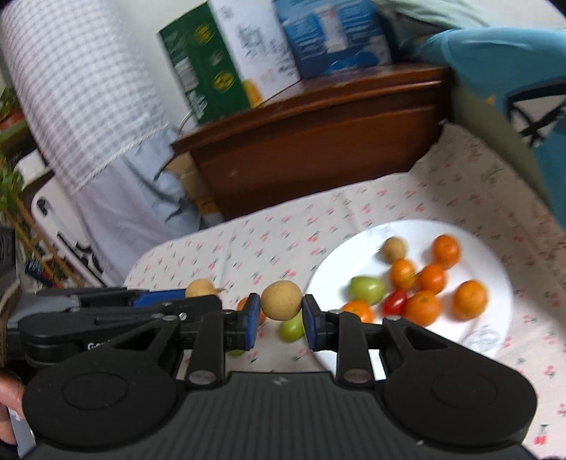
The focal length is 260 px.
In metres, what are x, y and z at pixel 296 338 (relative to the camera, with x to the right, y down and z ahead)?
(0.016, 0.096, 0.238)

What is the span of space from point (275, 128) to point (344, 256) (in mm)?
237

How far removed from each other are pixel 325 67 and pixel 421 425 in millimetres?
657

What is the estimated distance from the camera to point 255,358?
0.794ft

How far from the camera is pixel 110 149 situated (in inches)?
21.26

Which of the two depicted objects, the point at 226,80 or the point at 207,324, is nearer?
the point at 207,324

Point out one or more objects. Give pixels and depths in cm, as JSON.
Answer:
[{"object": "small green fruit", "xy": [292, 328], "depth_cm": 23.7}]

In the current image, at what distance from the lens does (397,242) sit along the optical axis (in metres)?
0.256

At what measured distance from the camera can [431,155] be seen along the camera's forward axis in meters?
0.349

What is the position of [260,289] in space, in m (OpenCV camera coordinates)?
(-0.024, 0.062, 0.315)

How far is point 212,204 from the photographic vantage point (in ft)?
2.260

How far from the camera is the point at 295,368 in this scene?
0.724 feet

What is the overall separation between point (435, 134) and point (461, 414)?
42.6 cm

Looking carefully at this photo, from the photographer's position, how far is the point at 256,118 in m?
0.376

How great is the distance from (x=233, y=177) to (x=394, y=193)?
0.282 meters

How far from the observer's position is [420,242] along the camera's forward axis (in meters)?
0.270

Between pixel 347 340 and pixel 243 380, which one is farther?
pixel 347 340

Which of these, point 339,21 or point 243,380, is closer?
point 243,380
